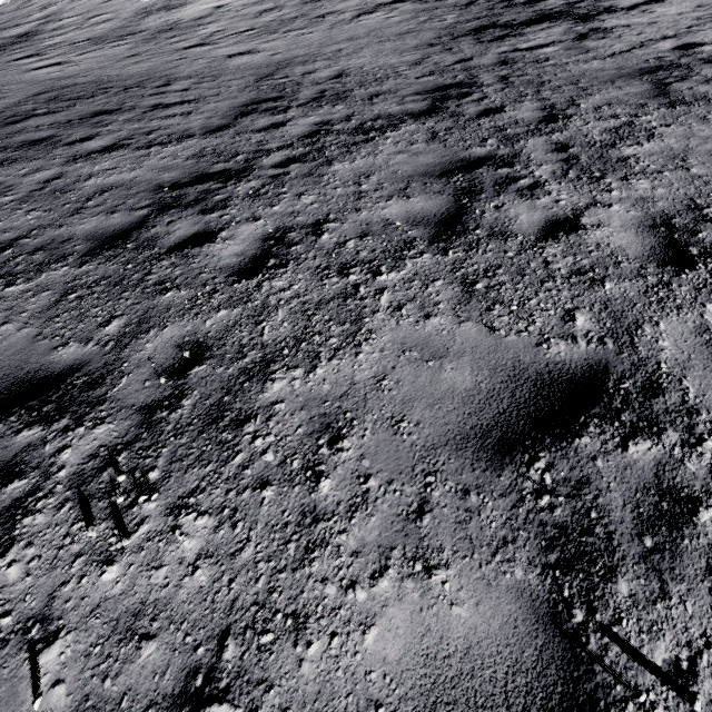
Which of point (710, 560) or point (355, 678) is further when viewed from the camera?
point (710, 560)

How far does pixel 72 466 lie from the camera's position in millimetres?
2383

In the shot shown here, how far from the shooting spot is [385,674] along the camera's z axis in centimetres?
159

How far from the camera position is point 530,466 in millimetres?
2129

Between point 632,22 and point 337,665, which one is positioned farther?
point 632,22

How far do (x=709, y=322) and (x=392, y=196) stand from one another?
3439mm

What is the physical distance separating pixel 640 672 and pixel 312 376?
90.3 inches

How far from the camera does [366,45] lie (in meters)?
11.1

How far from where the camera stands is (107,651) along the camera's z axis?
5.65ft

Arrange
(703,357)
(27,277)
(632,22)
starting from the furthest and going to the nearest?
1. (632,22)
2. (27,277)
3. (703,357)

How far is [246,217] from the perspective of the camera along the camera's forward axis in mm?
4531

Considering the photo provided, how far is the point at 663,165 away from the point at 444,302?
401 centimetres

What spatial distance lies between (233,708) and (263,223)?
14.1 feet

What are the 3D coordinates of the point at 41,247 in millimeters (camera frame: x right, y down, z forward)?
(-4004, -1382, 4535)

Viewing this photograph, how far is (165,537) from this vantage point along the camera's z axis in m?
2.04

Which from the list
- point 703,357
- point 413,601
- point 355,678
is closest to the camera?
point 355,678

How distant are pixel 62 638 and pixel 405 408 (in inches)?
86.1

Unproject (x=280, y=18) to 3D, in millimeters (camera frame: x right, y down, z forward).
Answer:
(-3113, -13997, 14758)

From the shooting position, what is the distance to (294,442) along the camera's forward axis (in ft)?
7.74

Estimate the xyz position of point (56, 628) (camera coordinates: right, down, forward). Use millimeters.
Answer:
(-1516, 1375, 1800)

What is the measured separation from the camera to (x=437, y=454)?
222cm

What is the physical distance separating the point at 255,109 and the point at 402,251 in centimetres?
654

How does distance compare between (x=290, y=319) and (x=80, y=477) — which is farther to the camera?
(x=290, y=319)
